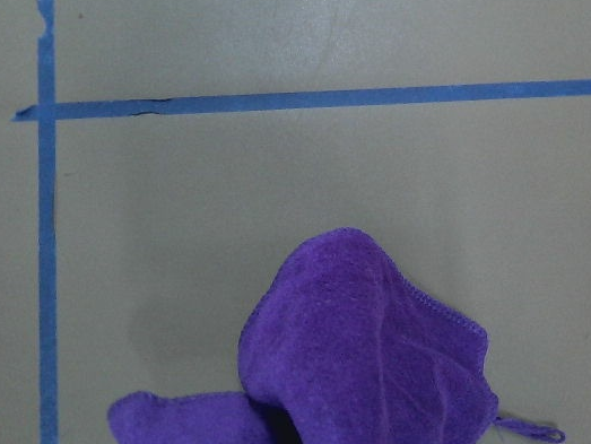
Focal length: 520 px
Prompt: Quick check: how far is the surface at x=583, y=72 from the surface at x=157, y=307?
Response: 0.293 meters

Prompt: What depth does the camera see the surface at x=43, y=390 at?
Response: 0.295 meters

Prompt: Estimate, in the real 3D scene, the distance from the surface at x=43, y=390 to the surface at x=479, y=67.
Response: 0.316 meters

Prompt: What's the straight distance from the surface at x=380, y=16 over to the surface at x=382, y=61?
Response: 0.029 meters

